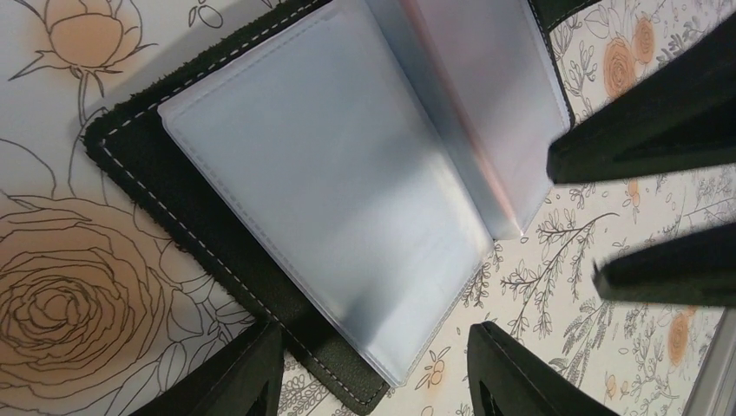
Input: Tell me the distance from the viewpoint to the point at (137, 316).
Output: approximately 3.2 in
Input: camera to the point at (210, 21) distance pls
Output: approximately 3.5 in
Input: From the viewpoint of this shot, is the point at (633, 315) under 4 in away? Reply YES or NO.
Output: NO
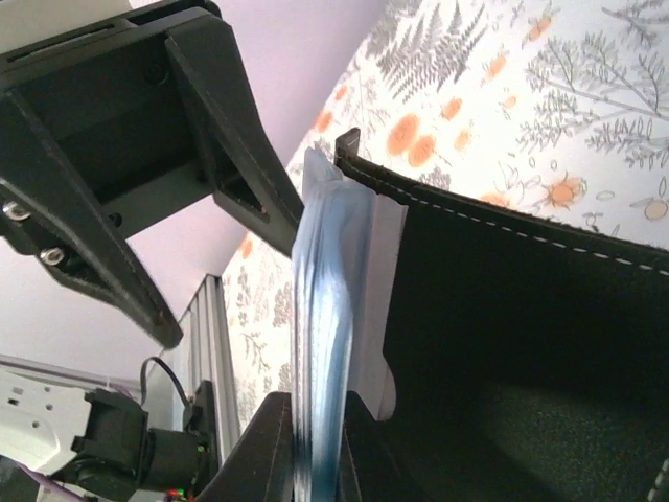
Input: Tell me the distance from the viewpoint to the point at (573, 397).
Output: approximately 2.9 in
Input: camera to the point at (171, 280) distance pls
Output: approximately 28.4 in
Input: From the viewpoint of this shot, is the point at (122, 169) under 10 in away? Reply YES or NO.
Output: YES
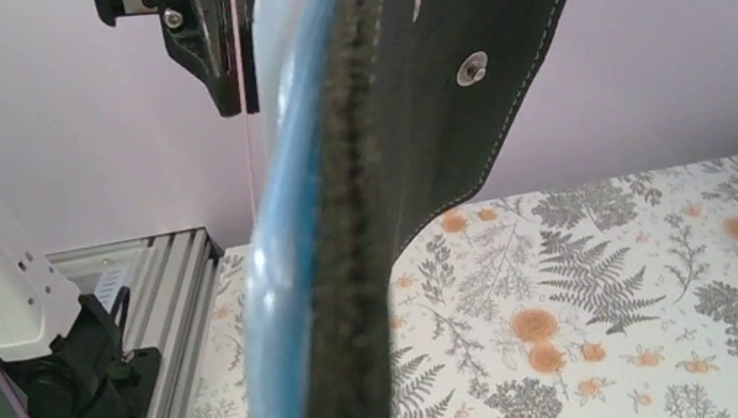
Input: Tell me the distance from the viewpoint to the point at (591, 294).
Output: approximately 23.8 in
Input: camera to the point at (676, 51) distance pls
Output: approximately 27.6 in
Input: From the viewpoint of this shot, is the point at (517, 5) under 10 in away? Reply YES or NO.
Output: YES
